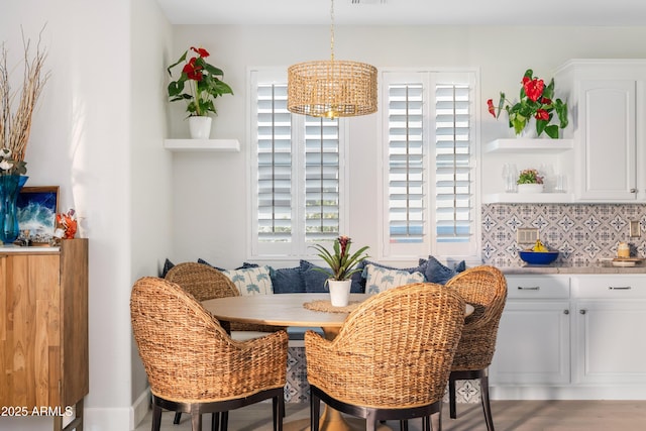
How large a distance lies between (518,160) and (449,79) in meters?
0.79

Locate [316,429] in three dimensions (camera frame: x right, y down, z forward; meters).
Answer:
(-0.03, 0.97, 2.79)

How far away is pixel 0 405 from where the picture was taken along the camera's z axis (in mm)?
2998

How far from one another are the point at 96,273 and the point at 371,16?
2.52m

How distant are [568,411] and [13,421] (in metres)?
3.21

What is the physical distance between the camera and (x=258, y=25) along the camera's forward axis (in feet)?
14.9

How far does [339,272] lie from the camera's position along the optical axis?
3.00 metres

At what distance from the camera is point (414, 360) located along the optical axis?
243 centimetres

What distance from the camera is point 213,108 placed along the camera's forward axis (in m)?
4.35

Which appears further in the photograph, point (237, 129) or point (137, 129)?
point (237, 129)

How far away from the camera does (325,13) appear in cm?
428

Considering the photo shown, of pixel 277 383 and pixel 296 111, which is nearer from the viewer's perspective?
pixel 277 383

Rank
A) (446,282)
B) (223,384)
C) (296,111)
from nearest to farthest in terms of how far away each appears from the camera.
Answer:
(223,384) → (296,111) → (446,282)

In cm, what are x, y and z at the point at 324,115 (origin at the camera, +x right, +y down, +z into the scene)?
(1, -52, 325)

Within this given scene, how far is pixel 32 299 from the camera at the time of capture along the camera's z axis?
301 centimetres

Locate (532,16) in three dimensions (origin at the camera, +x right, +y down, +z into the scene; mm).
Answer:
(1478, -1403, 4367)

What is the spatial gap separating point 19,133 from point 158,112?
103cm

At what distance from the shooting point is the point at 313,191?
14.9ft

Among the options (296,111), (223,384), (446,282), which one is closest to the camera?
(223,384)

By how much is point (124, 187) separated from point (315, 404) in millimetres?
1581

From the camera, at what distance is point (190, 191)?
178 inches

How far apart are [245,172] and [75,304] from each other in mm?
1709
